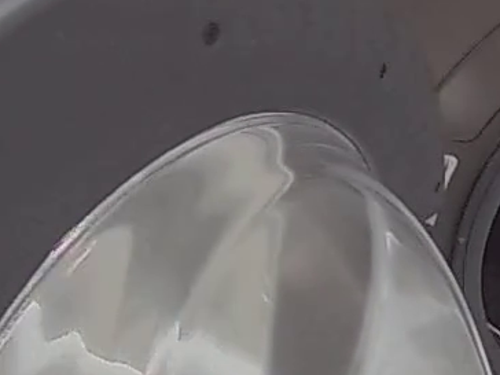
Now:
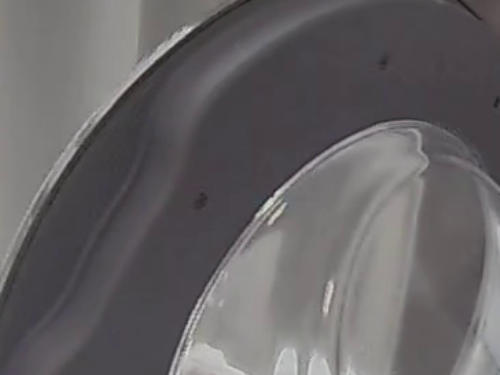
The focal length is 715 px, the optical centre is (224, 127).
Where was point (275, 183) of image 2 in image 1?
[36, 256]
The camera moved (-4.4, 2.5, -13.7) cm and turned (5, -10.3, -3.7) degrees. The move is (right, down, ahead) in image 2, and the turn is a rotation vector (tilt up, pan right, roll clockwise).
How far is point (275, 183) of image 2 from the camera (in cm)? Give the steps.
Match in image 1: (36, 256)
Lens distortion: small
With the camera's turn undone = (36, 256) rotated by (-5, 10.3, 3.7) degrees = (157, 308)
Disparity in y = 308 - 183 = 125 px
Pixels from centre = 308 - 127 = 181 px
Depth = (focal length * move down - pixels from centre * move ahead) / disparity = (715 * 2.5 - 181 * (-13.7)) / 125 = (1787.5 - (-2479.7)) / 125 = 4267.2 / 125 = 34.1 cm
